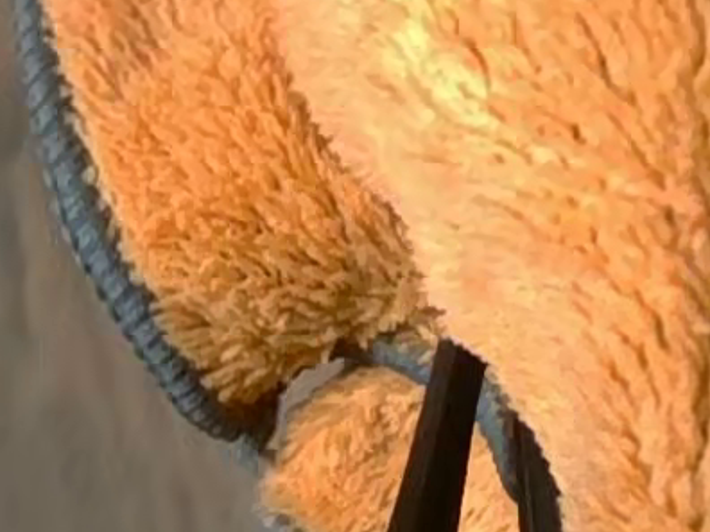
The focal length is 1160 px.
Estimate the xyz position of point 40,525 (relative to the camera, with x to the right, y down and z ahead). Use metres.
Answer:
(-0.075, 0.064, 0.291)

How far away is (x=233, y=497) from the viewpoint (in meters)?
0.224

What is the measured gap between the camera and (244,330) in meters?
0.107

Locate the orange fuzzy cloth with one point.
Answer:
[517,61]

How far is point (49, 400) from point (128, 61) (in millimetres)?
169

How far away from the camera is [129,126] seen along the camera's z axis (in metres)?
0.101

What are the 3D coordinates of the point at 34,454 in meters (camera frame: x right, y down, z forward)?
(-0.072, 0.043, 0.274)

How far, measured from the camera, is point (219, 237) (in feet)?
0.334

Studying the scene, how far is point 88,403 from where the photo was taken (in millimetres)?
246

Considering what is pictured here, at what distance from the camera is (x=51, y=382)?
25.2cm

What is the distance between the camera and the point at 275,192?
101 mm

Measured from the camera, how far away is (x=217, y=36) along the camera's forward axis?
0.100 m
